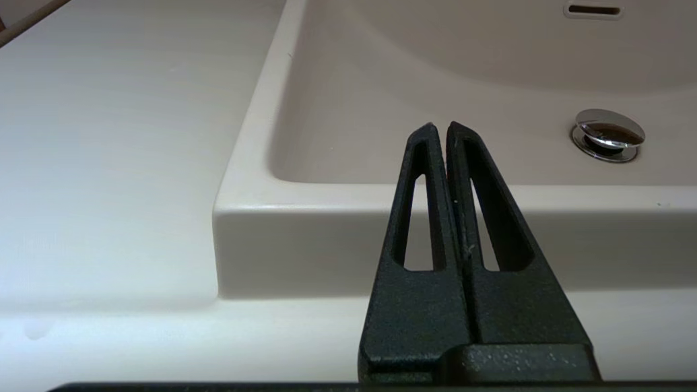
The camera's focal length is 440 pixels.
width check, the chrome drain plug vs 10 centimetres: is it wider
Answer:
nope
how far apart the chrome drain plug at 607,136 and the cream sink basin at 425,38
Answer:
20.1 centimetres
